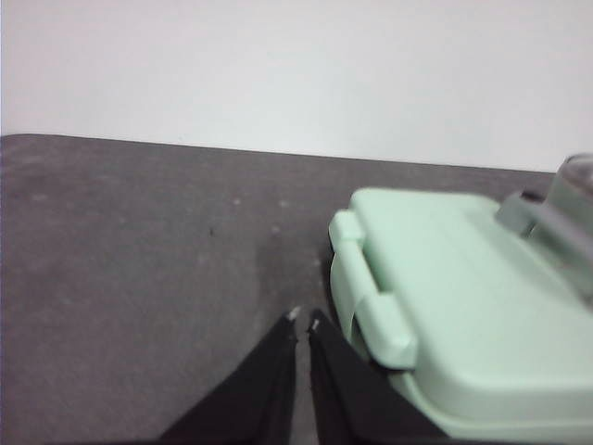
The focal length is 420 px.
In camera coordinates, pixel column 327, row 177 has a depth of 675mm.
The depth of pixel column 153, row 58 is 642mm.
Depth comparison of pixel column 140, row 413 and pixel column 204, row 272: the farther is pixel column 204, row 272.
The estimated distance from pixel column 327, row 177 to pixel column 153, row 58 is 321mm.
The nearer to the camera, of pixel column 161, row 31 and pixel column 528, row 65, is pixel column 161, row 31.
